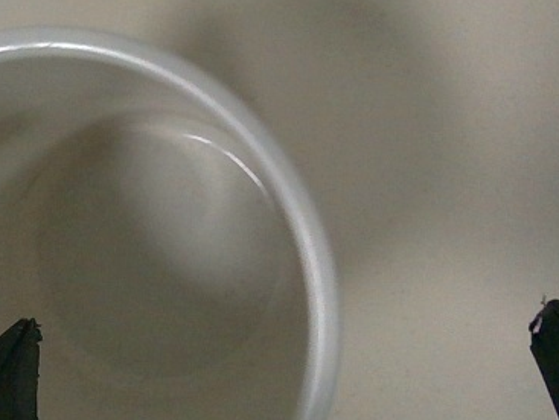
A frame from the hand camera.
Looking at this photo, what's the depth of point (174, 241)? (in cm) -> 17.8cm
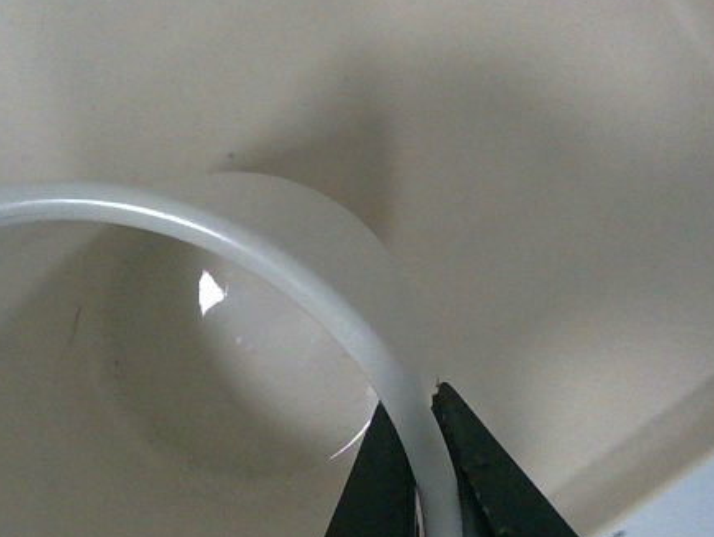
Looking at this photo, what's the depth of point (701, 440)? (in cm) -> 20.2cm
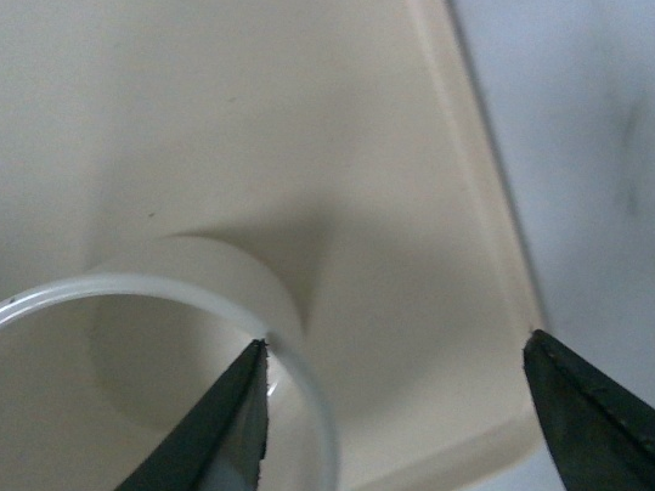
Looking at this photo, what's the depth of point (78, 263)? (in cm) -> 18.4cm
